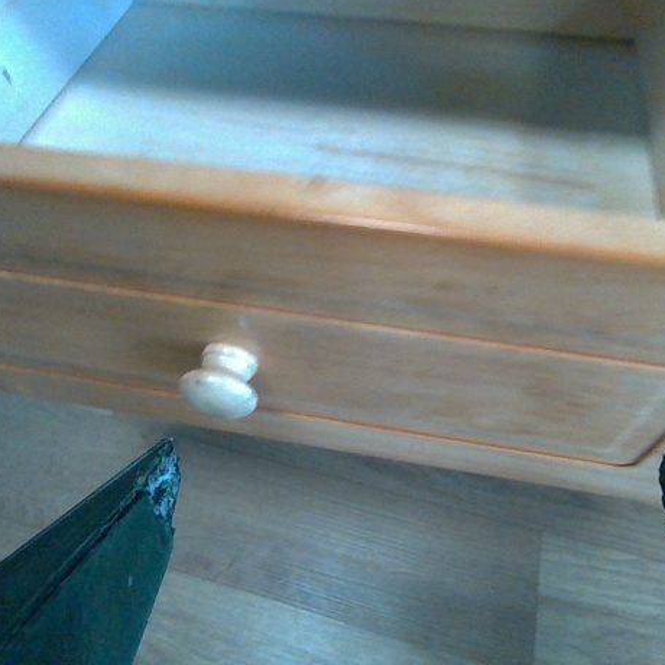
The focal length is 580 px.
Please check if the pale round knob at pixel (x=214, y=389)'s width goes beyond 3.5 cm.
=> Nope.
